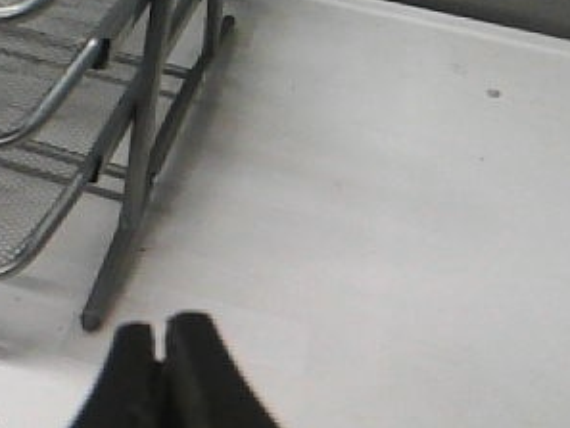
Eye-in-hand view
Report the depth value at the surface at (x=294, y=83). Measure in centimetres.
59.4 cm
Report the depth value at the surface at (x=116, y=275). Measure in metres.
0.437 m
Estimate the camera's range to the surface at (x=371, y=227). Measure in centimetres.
50.9 cm
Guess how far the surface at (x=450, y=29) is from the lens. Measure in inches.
26.5 in
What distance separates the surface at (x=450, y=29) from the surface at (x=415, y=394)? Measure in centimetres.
32.3 cm
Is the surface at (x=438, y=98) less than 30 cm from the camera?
nope
